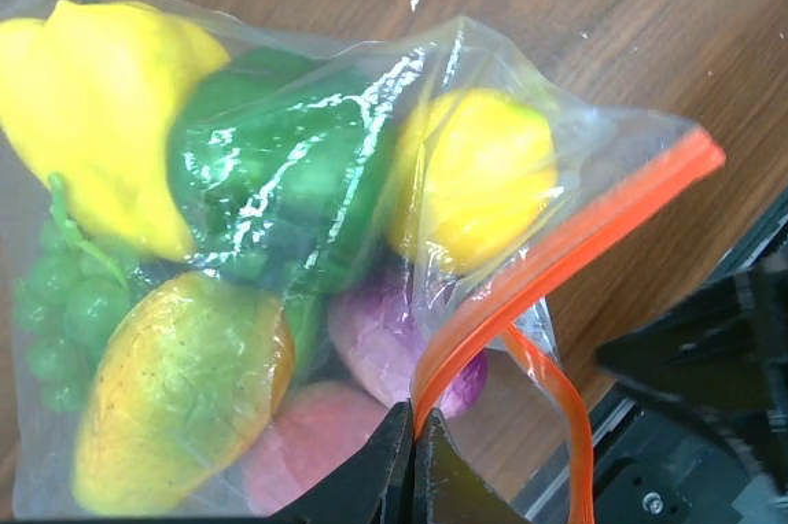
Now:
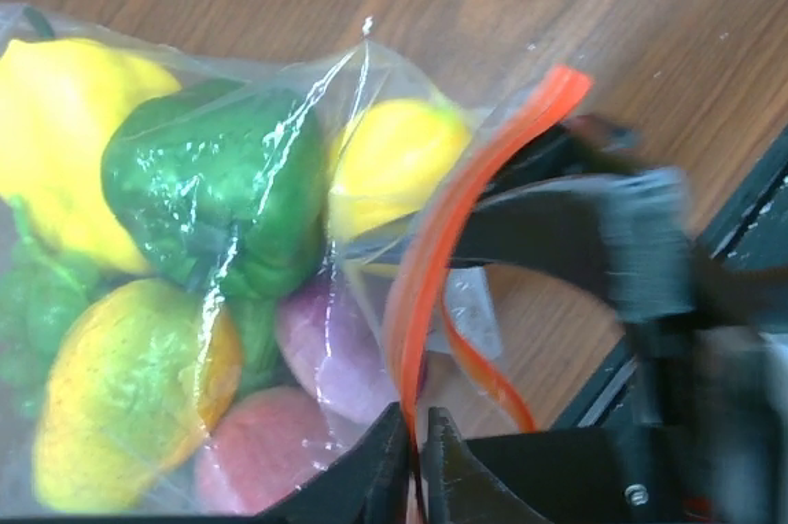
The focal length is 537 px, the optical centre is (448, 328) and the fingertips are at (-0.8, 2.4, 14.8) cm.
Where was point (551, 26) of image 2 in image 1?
[606, 15]
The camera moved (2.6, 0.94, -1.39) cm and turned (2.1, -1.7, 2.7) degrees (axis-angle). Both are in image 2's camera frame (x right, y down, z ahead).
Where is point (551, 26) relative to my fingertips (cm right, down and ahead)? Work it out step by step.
Same point in image 1: (606, 15)
Lens distortion: small
Corrected for the turn = (606, 15) rotated by (-2.1, 1.7, -2.7) degrees = (606, 31)
Disparity in x = 606 - 551 = 55 px
Pixels from centre = 606 - 448 = 158 px
Depth = (focal length * move right - pixels from centre * move ahead) / disparity = (537 * 2.6 - 158 * (-1.39)) / 55 = (1396.2 - (-219.62)) / 55 = 1615.82 / 55 = 29.4 cm
Right of the camera ≈ 5.7 cm
Down from the camera ≈ -16.7 cm
Offset = (right, down, depth) - fingertips = (5.7, -16.7, 29.4) - (-0.8, 2.4, 14.8) = (6.5, -19.1, 14.6) cm
Between the fingers? no
